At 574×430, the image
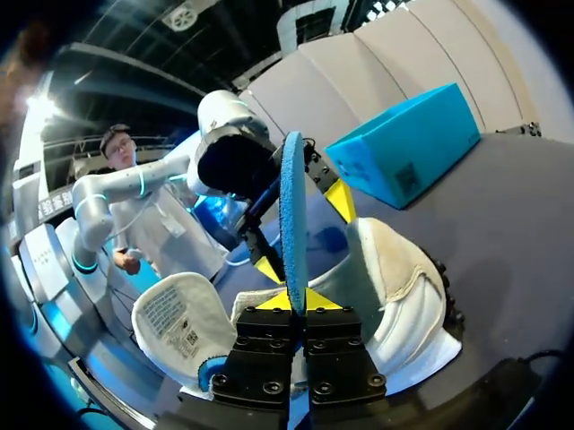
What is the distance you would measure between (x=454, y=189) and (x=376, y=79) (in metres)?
1.93

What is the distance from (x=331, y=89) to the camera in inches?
55.55

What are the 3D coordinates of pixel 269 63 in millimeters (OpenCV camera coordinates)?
(-889, -4573, 4031)

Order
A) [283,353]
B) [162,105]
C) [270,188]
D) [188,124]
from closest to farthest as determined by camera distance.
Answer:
[283,353] < [270,188] < [162,105] < [188,124]

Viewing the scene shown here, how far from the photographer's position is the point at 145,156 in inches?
169.61

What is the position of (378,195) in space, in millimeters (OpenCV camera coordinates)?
(161, -50, 362)

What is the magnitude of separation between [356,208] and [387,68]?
207.2 centimetres

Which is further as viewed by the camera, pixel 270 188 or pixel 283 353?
pixel 270 188

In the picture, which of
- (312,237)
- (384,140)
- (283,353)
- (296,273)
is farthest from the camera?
(312,237)

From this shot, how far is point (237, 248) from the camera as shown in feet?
3.04

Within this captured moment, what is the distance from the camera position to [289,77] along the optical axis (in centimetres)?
143.2

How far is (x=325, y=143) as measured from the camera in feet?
5.47

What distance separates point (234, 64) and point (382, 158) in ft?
19.00

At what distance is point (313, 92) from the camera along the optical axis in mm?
1462

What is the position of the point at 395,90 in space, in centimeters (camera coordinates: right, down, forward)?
(102.1, -140.2, 148.4)

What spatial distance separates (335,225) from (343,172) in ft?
0.70

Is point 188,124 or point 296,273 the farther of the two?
point 188,124

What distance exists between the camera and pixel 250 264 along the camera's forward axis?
1.919ft

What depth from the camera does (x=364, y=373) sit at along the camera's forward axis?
48 mm

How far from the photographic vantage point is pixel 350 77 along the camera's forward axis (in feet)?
4.54

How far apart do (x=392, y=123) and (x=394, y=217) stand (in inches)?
6.16

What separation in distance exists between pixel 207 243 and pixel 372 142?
82.8 cm

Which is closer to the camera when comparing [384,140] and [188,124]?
[384,140]
